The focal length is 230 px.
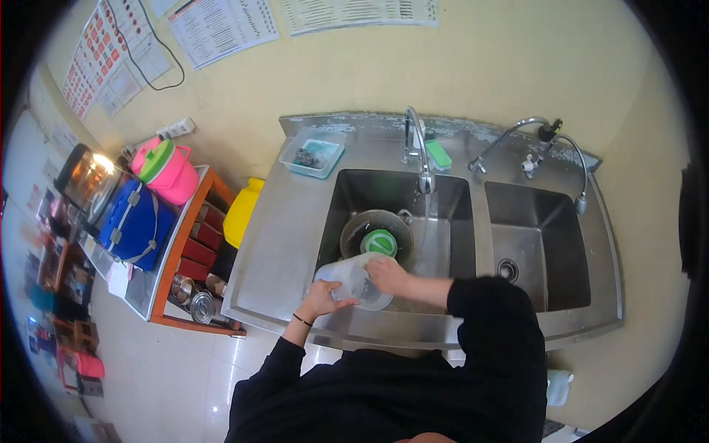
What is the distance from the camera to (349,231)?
92.1 cm

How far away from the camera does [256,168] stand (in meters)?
1.200

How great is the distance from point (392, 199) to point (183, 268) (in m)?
1.385

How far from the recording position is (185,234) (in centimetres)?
82.1

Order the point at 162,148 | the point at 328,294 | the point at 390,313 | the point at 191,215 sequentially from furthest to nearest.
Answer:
the point at 191,215 > the point at 162,148 > the point at 390,313 > the point at 328,294

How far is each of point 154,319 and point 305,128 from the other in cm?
105.2

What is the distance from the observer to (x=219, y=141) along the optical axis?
3.232ft

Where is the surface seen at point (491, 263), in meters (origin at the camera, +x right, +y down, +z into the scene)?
(0.407, 0.125, 0.558)

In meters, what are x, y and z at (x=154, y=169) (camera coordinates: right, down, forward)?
(-0.788, -0.205, 0.650)

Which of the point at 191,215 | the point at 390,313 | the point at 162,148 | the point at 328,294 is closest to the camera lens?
the point at 328,294

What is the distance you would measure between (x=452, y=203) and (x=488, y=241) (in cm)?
31.2

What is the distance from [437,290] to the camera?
42.3 centimetres

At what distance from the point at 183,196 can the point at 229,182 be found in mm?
574

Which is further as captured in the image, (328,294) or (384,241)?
(384,241)

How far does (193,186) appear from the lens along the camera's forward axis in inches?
33.85

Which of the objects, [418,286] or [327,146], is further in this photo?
[327,146]

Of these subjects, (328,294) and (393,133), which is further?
(393,133)

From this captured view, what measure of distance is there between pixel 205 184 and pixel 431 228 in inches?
42.18

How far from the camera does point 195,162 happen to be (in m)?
1.186

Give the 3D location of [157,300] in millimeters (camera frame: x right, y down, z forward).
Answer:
(-827, 349, 673)

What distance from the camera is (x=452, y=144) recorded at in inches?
30.77

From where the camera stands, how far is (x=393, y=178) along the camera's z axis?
2.877 feet

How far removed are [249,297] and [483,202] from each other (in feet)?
2.537
